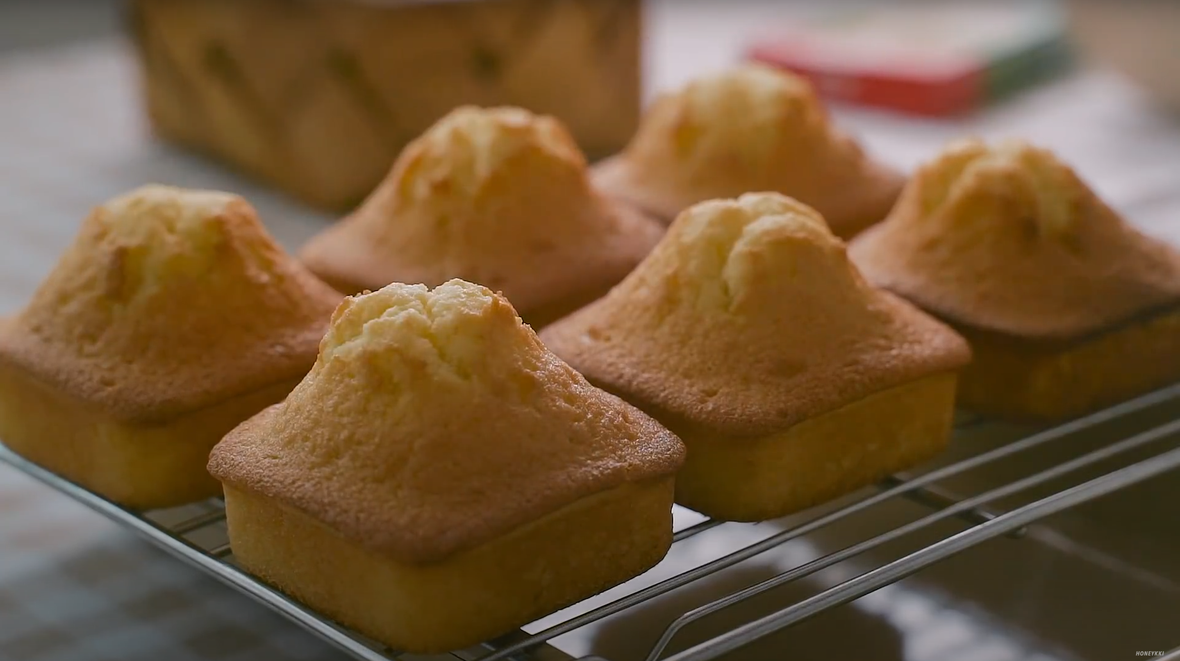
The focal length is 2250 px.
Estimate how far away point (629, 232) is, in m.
0.535
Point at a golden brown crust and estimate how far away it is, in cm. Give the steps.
Location: (439, 426)
Edges: (216, 448), (666, 430)
Apparent size = √((666 - 216)² + (448 - 430)²) = 450 px
Physical size ≈ 8.2 cm
Distance = focal length × physical size / apparent size = 2250 × 8.2 / 450 = 41.0 cm
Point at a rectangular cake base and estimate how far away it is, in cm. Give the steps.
Location: (817, 453)
Edges: (677, 496), (953, 411)
Apparent size = √((953 - 677)² + (496 - 411)²) = 289 px
Physical size ≈ 5.8 cm
Distance = focal length × physical size / apparent size = 2250 × 5.8 / 289 = 45.2 cm
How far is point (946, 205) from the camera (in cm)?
51.0
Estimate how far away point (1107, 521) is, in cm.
48.5
